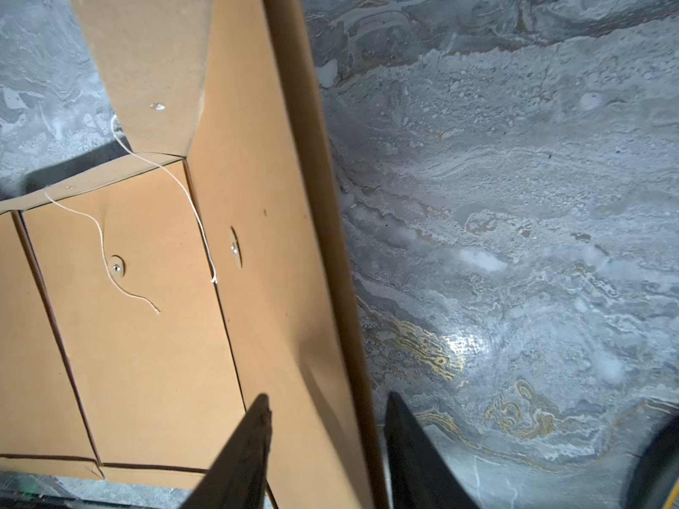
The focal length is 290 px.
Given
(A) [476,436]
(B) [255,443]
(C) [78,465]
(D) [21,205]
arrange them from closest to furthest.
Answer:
(B) [255,443] → (A) [476,436] → (D) [21,205] → (C) [78,465]

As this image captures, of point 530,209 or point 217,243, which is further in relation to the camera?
point 217,243

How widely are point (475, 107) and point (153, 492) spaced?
1.714ft

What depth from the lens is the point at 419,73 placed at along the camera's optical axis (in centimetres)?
20.5

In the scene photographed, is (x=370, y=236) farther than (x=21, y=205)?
No

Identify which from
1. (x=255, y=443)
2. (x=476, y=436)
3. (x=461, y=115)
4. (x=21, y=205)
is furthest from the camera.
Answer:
(x=21, y=205)

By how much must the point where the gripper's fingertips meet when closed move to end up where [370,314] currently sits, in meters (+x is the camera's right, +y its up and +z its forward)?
(0.029, 0.002, 0.149)

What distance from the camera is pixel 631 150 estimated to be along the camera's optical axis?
0.608 feet

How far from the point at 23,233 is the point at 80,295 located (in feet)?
0.335

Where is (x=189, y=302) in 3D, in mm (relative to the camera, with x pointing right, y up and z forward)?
(-153, -46, 286)

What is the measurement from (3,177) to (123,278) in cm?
19.9

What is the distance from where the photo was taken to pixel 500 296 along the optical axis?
0.218 m

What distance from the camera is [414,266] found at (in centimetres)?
22.9

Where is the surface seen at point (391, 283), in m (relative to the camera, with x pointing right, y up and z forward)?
(0.043, -0.021, 0.236)

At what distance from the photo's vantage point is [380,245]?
233 millimetres

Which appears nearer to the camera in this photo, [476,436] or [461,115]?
[461,115]

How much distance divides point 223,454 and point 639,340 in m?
0.269

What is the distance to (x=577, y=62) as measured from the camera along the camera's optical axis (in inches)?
7.23

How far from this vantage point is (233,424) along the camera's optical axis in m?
0.302

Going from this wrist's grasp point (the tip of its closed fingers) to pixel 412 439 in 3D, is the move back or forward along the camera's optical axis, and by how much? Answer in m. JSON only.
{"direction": "back", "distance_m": 0.022}

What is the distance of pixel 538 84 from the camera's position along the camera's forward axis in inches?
7.48

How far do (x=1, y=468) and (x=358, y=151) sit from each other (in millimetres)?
694

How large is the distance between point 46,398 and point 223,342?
0.303m

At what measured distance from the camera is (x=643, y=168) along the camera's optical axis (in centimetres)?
18.6

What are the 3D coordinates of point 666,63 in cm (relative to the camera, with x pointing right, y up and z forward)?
(19.5, 10.6, 17.5)

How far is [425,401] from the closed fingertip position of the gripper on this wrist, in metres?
0.183

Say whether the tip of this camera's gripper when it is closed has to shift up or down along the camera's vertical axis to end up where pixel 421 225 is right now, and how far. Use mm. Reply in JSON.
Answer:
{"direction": "up", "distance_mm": 70}
